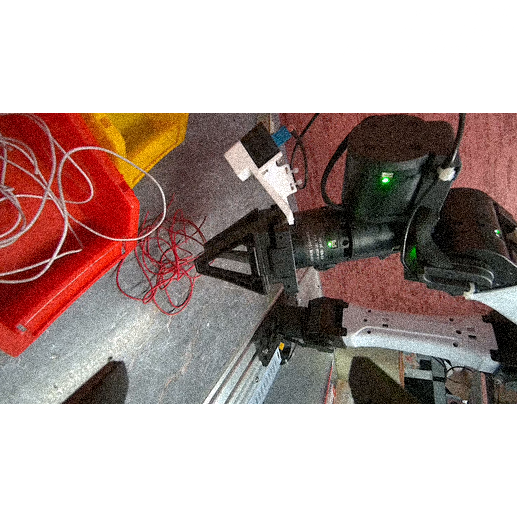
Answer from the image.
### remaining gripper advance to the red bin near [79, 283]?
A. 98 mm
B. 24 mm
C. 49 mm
A

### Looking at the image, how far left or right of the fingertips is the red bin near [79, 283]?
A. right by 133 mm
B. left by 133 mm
B

